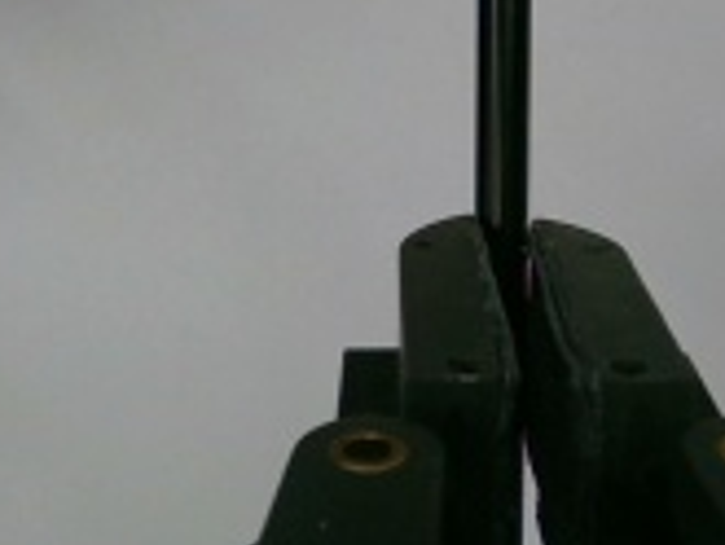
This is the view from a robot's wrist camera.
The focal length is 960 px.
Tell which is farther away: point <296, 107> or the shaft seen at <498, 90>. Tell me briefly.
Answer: Point <296, 107>, I'd say.
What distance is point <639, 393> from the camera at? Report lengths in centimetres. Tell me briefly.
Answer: 7.2 cm, roughly.
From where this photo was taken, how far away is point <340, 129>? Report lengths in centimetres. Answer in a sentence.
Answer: It's roughly 25.5 cm from the lens.
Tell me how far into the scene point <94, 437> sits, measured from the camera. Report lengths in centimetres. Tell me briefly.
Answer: Somewhere near 23.2 cm.
